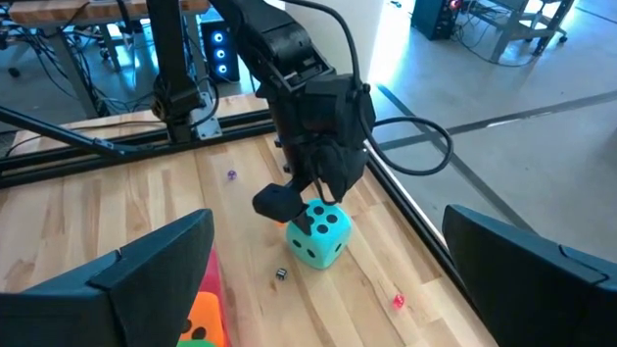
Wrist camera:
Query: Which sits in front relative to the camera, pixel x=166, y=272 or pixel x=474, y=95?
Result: pixel x=166, y=272
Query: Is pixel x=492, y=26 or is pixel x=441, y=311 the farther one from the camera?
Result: pixel x=492, y=26
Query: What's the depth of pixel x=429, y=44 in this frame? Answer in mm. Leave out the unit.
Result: 3290
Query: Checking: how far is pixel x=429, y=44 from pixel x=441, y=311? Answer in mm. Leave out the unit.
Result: 3363
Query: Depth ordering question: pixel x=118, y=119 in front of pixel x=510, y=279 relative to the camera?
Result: no
